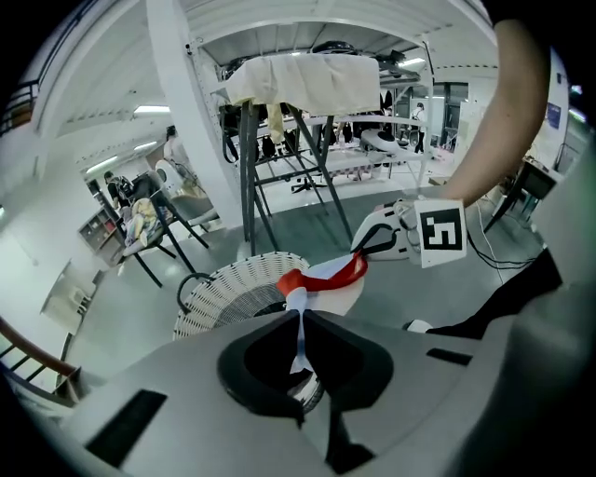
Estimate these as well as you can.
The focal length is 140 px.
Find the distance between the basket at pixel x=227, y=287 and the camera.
15.8 inches
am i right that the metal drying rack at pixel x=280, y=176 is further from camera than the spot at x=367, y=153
Nope
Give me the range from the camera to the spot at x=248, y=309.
19.7 inches
